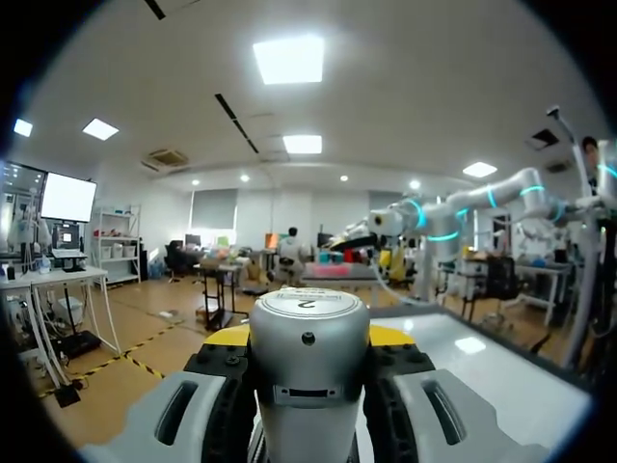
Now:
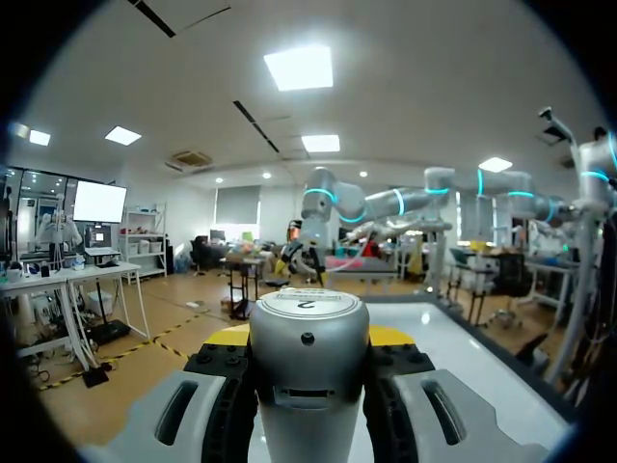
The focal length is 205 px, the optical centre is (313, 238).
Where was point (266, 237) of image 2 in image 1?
[242, 243]
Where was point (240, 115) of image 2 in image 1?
[221, 110]
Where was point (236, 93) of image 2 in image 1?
[219, 86]
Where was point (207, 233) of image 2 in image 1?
[182, 238]
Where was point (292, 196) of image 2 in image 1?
[270, 200]
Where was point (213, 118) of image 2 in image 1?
[193, 113]
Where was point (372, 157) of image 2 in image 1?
[354, 161]
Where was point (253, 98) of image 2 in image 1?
[236, 92]
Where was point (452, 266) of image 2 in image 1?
[439, 271]
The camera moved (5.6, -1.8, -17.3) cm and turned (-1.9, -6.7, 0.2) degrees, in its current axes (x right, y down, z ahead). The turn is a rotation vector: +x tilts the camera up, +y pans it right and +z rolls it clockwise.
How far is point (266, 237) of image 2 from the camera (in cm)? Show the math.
In image 1: (242, 243)
Lens distortion: small
Without the rotation = (242, 243) rotated by (1.9, 6.7, -0.2) degrees = (268, 236)
Disparity in x = 268 - 266 = 2 px, too small to triangulate
Estimated depth ≈ 512.6 cm
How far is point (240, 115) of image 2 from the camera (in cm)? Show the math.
In image 1: (221, 110)
Lens distortion: too large to triangulate
Estimated depth ≈ 227.1 cm
